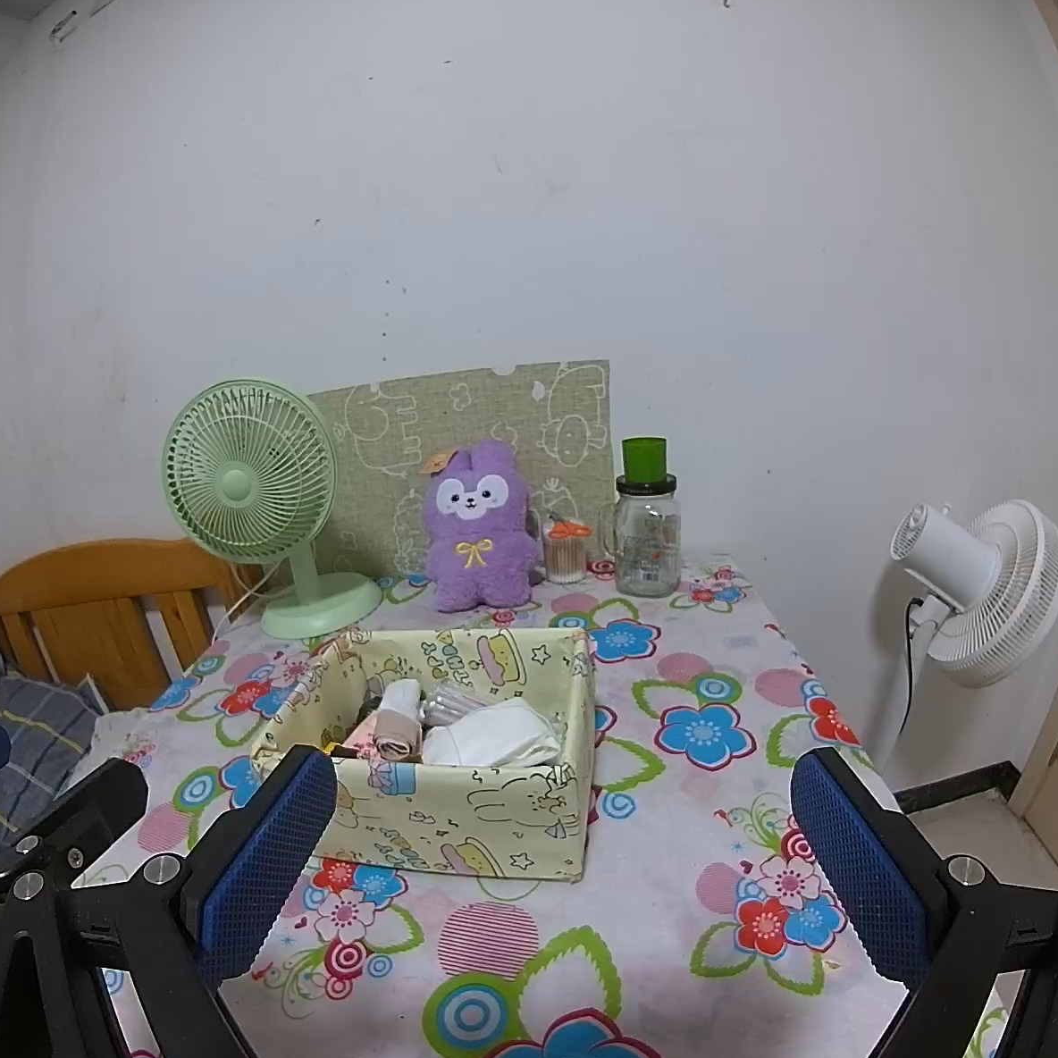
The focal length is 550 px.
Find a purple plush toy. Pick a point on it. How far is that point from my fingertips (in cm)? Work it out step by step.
Where the fingertips would meet: pixel (566, 745), depth ≈ 12.9 cm
Purple plush toy: pixel (484, 552), depth ≈ 64.4 cm
Forward = object depth − fingertip depth = 64.4 − 12.9 = 51.5 cm
Right of the fingertips ≈ -9.3 cm
Down from the fingertips ≈ -8.5 cm
Distance = √(forward² + right² + down²) = √(51.5² + (-9.3)² + (-8.5)²) = 53.0 cm
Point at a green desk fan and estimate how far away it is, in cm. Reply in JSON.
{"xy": [251, 472], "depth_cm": 50.3}
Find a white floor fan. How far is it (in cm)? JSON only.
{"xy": [995, 581], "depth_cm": 58.0}
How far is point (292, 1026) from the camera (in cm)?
20.2
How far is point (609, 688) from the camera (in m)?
0.492
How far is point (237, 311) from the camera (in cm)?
62.1
